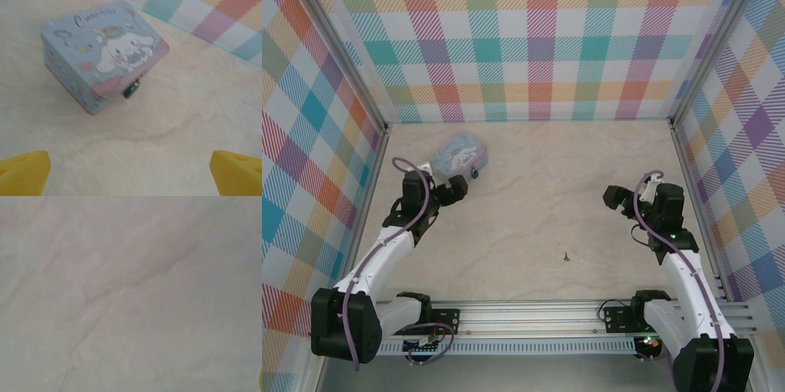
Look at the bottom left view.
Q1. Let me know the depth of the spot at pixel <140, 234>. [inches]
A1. 13.5 in

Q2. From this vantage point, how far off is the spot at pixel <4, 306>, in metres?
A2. 0.443 m

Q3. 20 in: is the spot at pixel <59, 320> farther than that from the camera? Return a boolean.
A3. false

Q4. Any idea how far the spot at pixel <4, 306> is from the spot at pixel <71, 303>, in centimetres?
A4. 14.9 cm

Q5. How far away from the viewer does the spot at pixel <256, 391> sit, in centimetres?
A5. 23.1 cm

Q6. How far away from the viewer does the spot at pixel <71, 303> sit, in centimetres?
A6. 36.6 cm

